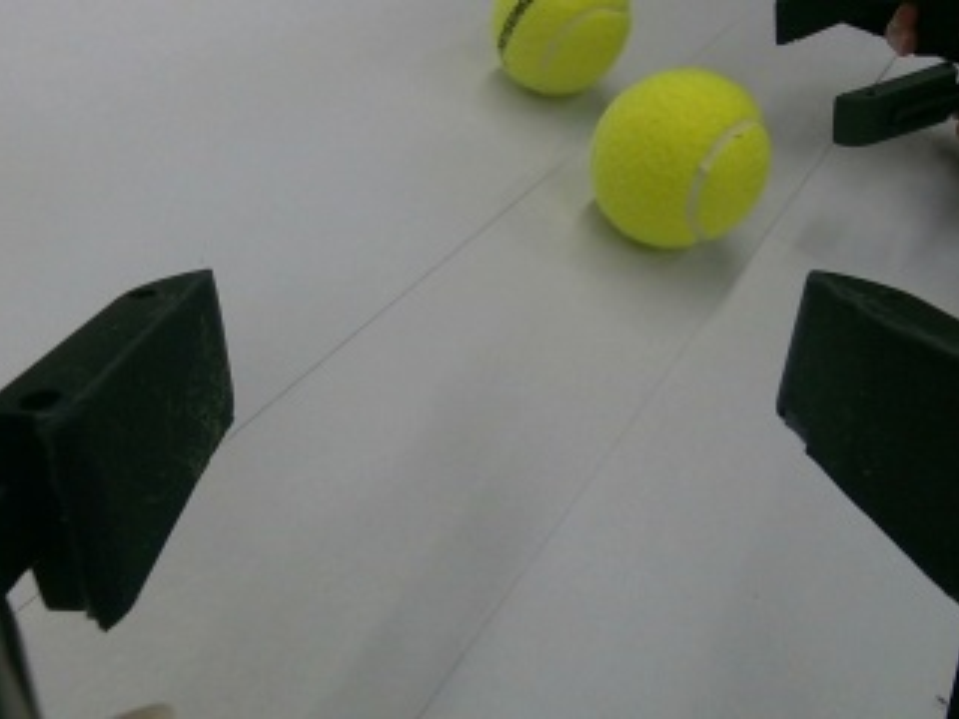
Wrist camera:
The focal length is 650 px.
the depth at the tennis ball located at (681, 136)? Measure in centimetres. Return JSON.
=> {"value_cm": 22}
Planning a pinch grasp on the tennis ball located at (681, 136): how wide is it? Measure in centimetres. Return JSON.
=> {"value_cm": 6}
